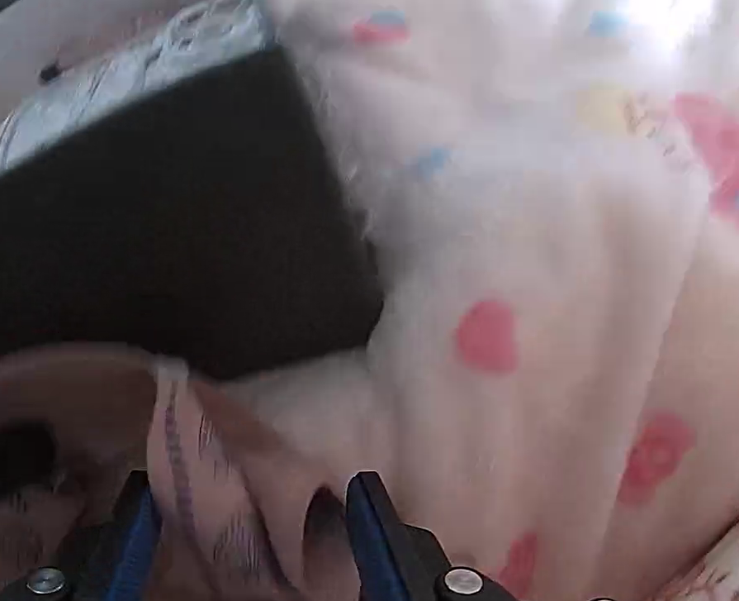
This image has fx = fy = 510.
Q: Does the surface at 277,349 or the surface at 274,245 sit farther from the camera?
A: The surface at 277,349 is the farther one.
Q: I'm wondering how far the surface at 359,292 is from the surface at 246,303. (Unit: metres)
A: Around 0.035 meters.
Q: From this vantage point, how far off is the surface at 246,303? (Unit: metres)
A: 0.153 meters.
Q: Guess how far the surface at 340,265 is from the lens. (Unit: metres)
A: About 0.150 meters from the camera.
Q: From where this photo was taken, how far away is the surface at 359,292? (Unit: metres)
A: The surface at 359,292 sits about 0.160 meters away.
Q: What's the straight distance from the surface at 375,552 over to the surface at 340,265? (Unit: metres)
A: roughly 0.083 meters
